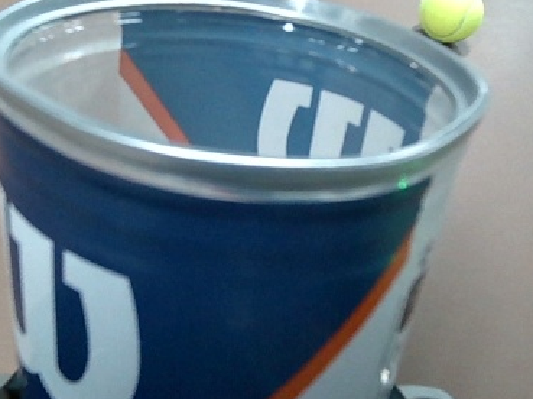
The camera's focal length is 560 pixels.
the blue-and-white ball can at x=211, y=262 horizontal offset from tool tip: 0.6 cm right
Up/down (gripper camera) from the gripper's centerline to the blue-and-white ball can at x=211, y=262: Up
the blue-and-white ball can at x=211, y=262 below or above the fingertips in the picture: Above
